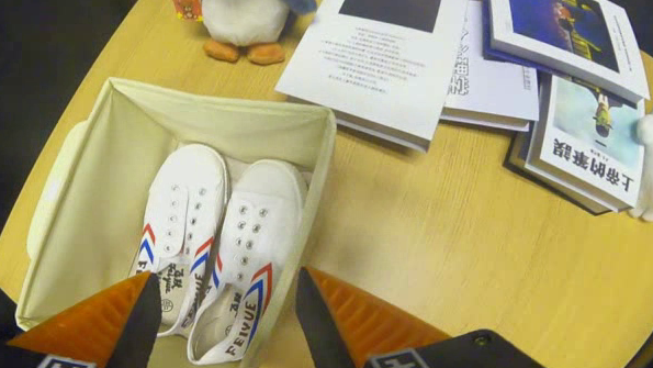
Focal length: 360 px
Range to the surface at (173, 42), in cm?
Somewhere near 46.6 cm.

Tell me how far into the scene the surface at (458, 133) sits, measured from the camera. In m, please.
0.412 m or so.

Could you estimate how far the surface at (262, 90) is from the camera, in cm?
43.5 cm.

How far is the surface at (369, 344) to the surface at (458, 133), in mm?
Approximately 364 mm.

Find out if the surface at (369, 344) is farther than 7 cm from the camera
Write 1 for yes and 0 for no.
1

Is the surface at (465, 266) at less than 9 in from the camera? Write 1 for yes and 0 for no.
0

